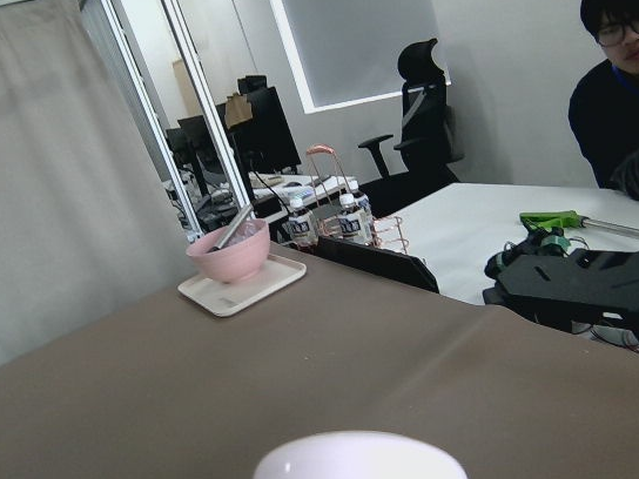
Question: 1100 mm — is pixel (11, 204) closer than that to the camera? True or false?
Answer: false

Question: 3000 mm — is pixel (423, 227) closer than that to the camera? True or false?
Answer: true

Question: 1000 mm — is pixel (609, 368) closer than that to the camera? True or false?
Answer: true

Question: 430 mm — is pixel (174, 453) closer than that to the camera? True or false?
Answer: false

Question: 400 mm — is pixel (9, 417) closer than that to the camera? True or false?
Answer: false

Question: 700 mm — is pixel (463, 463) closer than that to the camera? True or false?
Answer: true

